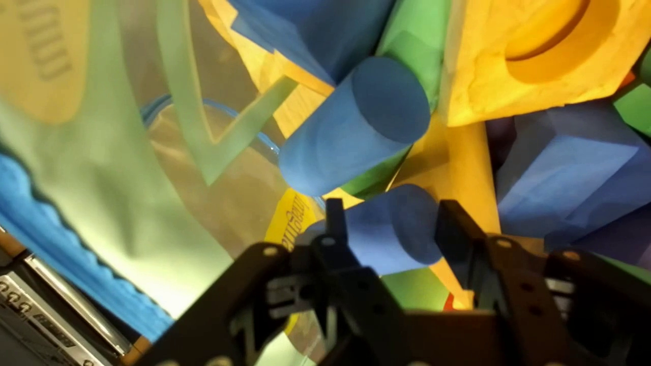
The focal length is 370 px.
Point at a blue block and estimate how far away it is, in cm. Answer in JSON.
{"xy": [564, 178], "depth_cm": 17.8}
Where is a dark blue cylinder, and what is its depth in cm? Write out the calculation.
Location: (379, 236)
Endpoints: (386, 192), (402, 271)
Apparent span = sqrt((402 - 386)^2 + (271 - 192)^2) = 81 px
Real span ≈ 3.5 cm
Distance = focal length * real span / apparent span = 370 * 3.5 / 81 = 16.0 cm
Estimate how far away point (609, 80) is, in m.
0.153
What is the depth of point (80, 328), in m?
1.964
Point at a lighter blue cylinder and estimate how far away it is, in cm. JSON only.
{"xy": [340, 138], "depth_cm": 15.5}
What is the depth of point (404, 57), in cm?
15.0
